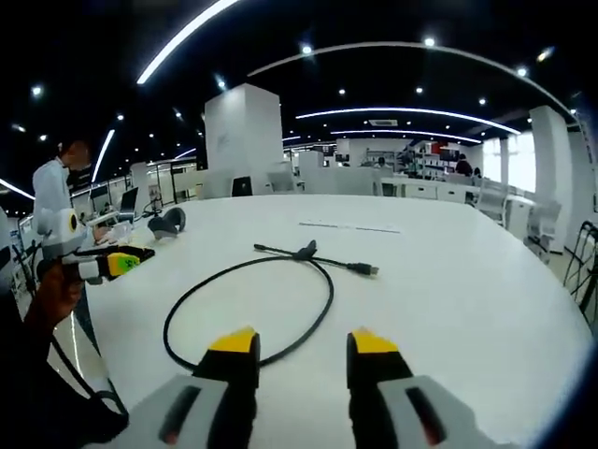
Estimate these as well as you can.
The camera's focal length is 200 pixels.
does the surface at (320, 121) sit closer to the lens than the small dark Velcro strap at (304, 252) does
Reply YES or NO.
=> NO
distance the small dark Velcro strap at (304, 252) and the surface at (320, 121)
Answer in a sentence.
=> That's roughly 6161 mm.
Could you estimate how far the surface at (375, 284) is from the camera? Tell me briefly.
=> Depth: 269 mm.
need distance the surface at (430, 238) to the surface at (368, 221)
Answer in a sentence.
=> It's about 210 mm.
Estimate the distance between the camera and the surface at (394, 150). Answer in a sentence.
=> Its depth is about 5195 mm.
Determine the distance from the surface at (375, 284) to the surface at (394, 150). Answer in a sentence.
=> The distance is about 6332 mm.
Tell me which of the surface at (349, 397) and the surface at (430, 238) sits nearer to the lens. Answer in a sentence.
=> The surface at (349, 397) is closer to the camera.
